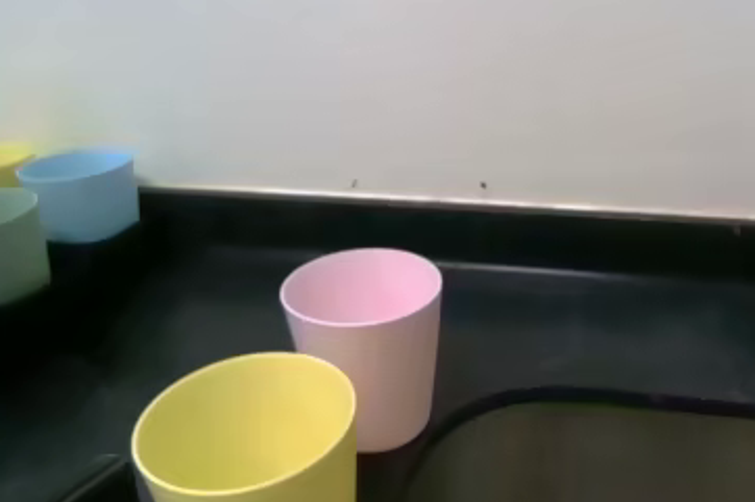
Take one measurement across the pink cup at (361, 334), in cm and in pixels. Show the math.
Actual size ≈ 9.8 cm
Endpoints: (361, 251), (361, 450)
Size in the image = 450 - 251 = 199 px
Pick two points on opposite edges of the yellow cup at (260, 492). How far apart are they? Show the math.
Actual size ≈ 6.7 cm
Endpoints: (151, 492), (353, 492)
Size in the image = 353 - 151 = 202 px
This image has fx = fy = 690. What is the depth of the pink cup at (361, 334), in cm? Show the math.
Distance = focal length * actual size / size in the image = 690 * 9.8 / 199 = 34.0 cm
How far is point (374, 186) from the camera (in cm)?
50.9
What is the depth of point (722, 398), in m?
0.36
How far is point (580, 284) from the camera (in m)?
0.47
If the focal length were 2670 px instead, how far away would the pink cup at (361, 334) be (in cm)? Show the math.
Distance = focal length * actual size / size in the image = 2670 * 9.8 / 199 = 131.5 cm
